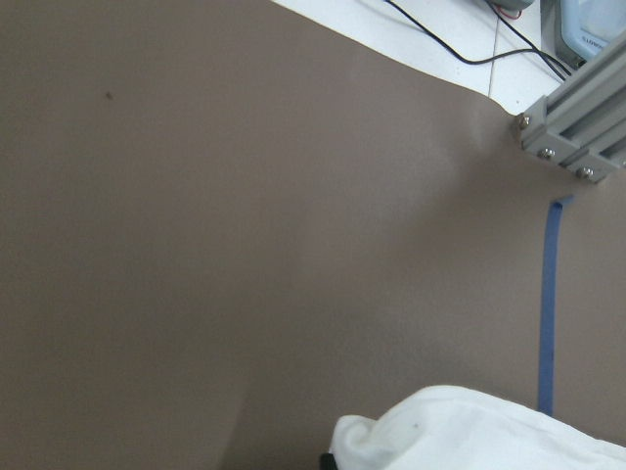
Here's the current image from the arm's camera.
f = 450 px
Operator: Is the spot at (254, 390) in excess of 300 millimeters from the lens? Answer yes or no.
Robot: No
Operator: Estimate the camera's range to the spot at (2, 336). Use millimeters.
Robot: Approx. 184 millimeters
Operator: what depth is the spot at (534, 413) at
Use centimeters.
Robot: Approx. 22.7 centimeters
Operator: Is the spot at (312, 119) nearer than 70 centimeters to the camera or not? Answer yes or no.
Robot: Yes
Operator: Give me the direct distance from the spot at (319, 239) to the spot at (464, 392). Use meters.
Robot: Approx. 0.103 meters
